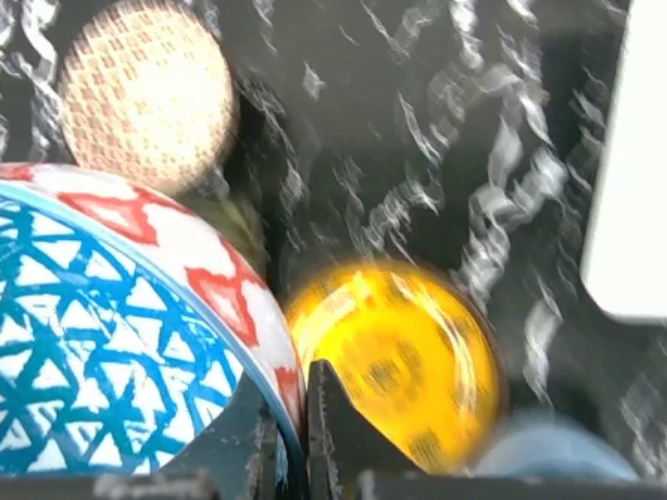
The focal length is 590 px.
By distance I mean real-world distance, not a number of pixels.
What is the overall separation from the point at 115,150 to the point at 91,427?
249mm

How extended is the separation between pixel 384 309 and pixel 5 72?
13.66 inches

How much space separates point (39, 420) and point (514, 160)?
0.304 metres

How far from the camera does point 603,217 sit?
0.290 meters

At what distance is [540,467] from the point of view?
0.842 ft

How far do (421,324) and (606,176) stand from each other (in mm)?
140

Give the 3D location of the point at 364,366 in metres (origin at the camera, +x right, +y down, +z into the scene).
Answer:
(0.020, 0.075, 0.375)

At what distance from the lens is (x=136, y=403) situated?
0.490 ft

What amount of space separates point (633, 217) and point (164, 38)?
0.277 metres

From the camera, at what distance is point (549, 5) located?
365 millimetres

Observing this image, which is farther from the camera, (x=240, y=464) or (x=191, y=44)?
(x=191, y=44)

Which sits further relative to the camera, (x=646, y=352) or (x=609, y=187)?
(x=646, y=352)

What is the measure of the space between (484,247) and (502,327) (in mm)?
51

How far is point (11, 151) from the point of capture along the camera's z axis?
1.465 ft

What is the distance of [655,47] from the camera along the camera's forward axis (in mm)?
276

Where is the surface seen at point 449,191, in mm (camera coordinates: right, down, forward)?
(72, -36, 373)

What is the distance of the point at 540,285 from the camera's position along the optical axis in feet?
1.177

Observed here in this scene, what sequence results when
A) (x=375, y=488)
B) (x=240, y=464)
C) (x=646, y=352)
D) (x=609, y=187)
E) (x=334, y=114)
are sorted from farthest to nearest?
(x=334, y=114) > (x=646, y=352) > (x=609, y=187) > (x=240, y=464) > (x=375, y=488)

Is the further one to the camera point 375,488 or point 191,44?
point 191,44

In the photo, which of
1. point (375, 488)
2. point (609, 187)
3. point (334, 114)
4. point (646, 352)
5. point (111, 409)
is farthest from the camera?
point (334, 114)

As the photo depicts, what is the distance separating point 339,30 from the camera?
393 millimetres

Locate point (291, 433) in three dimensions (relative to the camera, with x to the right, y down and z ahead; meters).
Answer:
(-0.007, 0.030, 0.095)

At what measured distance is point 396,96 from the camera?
38.3 cm
